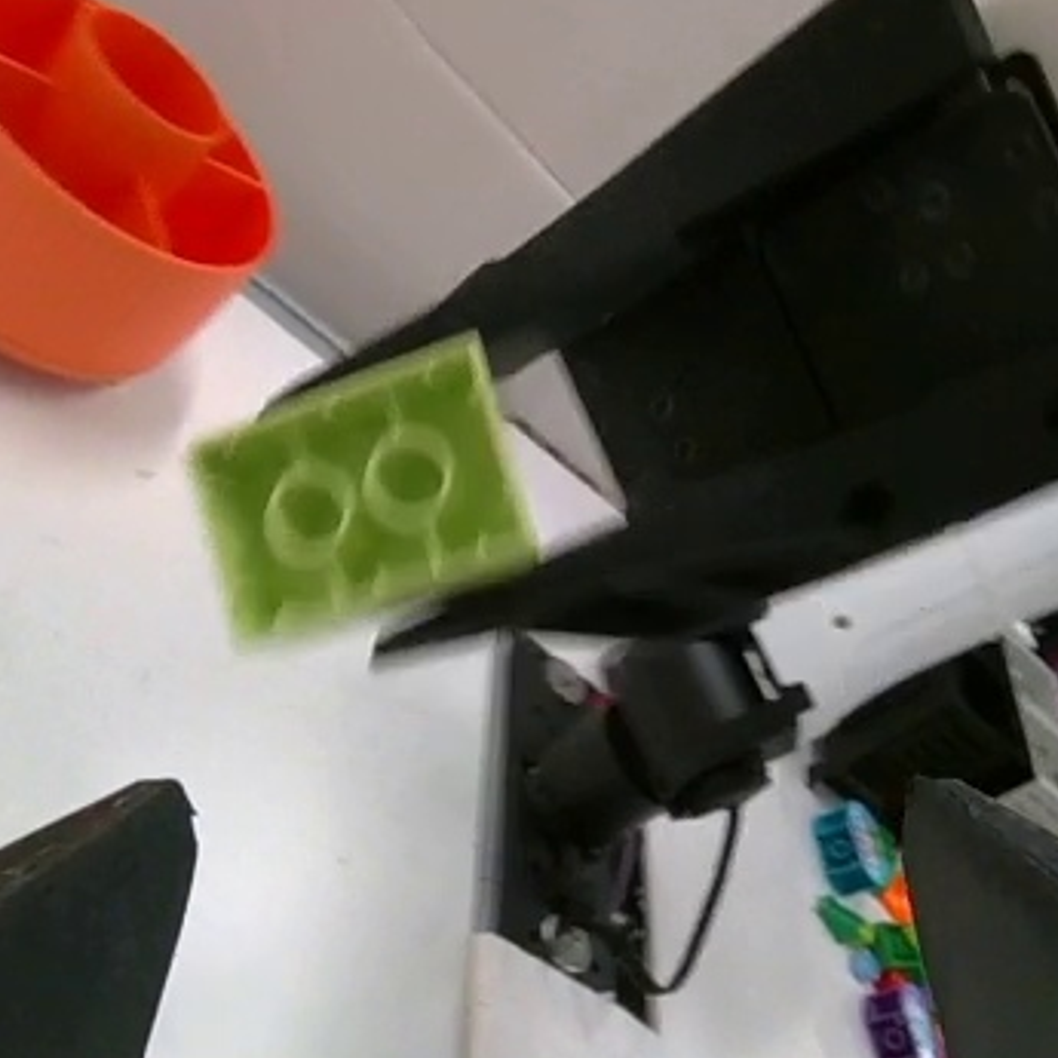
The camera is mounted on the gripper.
Between saying the bowl at x=53, y=167 is on the photo's right and saying it is on the photo's left, which is the mistake, the first or the second?
the first
If the ratio of the length of the held brick at x=363, y=489 to the length of the bowl at x=53, y=167 were reported as less than 1, would that be an error?
no
